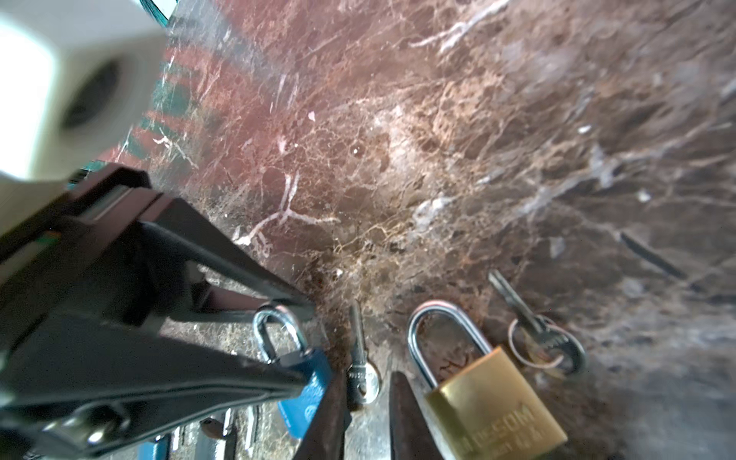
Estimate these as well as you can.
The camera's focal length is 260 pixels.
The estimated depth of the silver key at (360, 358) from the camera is 12.2cm.
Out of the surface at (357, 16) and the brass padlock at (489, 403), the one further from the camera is the surface at (357, 16).
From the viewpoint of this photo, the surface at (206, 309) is 13.4cm away.
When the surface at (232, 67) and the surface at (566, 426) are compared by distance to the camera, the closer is the surface at (566, 426).
